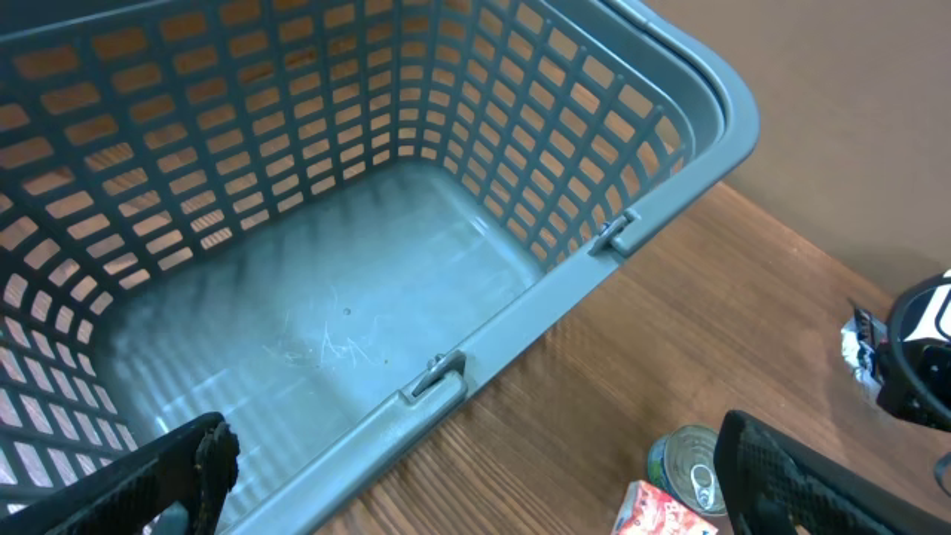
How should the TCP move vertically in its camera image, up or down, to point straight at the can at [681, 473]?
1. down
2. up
1. down

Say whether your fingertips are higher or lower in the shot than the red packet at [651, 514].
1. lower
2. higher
2. higher

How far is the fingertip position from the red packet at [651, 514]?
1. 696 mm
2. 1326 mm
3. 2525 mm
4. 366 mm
4. 366 mm

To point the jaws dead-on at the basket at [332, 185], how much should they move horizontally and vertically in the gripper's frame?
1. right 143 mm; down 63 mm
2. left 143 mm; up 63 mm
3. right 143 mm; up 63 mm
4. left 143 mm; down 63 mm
4. left 143 mm; down 63 mm

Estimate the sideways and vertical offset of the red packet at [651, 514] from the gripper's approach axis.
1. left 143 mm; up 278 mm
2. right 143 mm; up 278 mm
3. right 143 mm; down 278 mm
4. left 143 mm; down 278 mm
3. right 143 mm; down 278 mm

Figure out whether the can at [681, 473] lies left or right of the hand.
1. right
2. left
1. right

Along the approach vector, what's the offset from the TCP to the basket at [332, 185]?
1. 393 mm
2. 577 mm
1. 393 mm

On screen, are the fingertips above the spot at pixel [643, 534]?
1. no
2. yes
2. yes

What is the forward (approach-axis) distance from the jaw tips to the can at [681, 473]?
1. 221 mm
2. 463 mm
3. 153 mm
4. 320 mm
1. 221 mm

